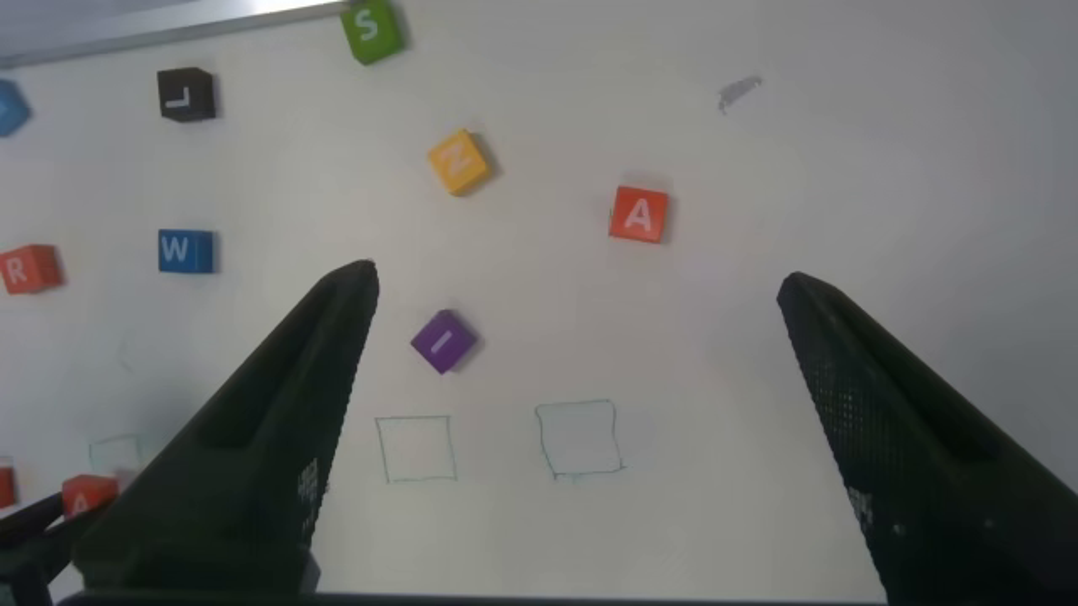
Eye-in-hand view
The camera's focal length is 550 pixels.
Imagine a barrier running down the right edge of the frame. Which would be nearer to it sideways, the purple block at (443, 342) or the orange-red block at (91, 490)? the purple block
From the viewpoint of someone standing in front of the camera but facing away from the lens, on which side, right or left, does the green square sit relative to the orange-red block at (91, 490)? right
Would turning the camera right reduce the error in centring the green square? no
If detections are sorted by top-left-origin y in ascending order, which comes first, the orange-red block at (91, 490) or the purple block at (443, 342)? the purple block
